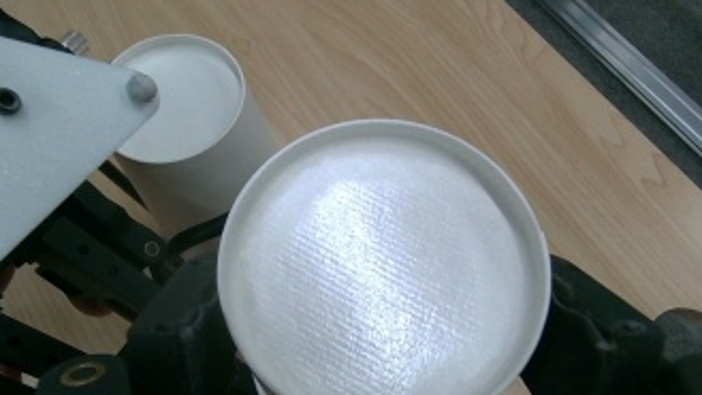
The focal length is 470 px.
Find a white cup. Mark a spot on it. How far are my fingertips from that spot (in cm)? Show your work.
Where the fingertips would meet: at (370, 283), depth ≈ 11.2 cm
White cup: at (197, 150), depth ≈ 15.6 cm
Forward = object depth − fingertip depth = 15.6 − 11.2 = 4.4 cm
Right of the fingertips ≈ -5.5 cm
Down from the fingertips ≈ -4.2 cm
Total distance = √(forward² + right² + down²) = √(4.4² + (-5.5)² + (-4.2)²) = 8.2 cm
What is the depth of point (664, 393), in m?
0.06
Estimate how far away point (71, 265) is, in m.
0.14
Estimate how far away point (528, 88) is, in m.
0.34
